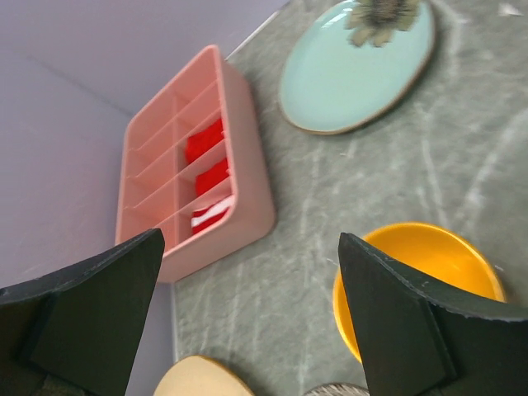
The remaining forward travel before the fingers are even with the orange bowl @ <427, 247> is 1.9 in.
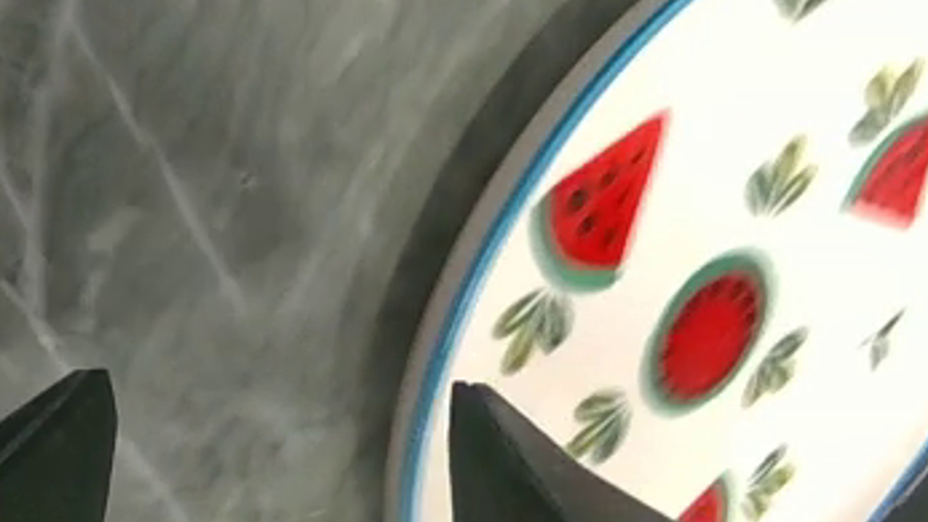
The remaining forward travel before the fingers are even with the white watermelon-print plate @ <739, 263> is 2.9 in.
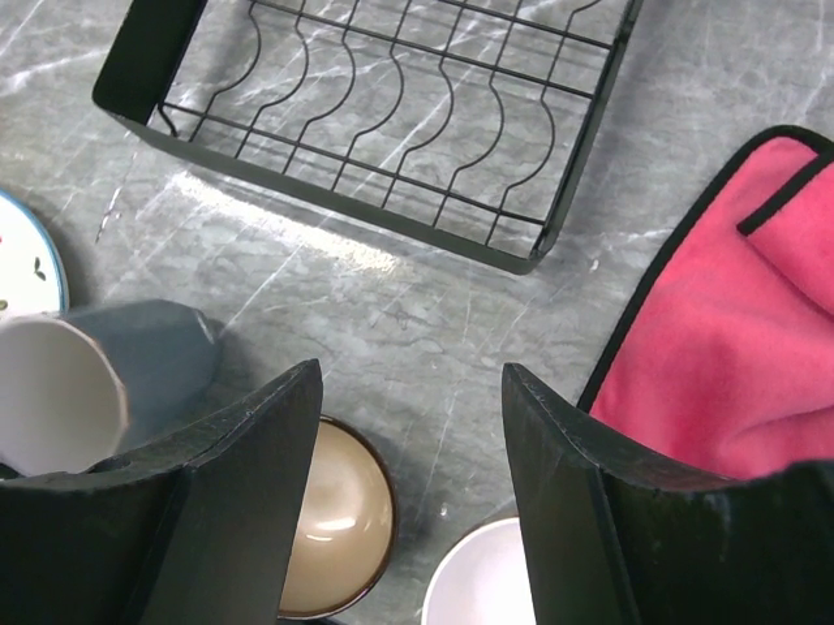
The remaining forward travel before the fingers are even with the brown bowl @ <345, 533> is 0.7 in.
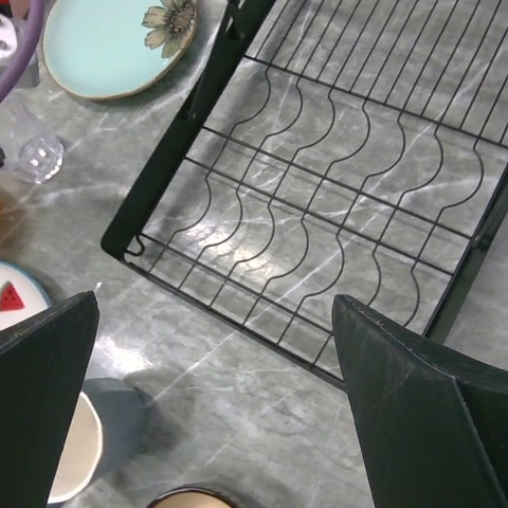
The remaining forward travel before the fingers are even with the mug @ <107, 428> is 0.5 in.
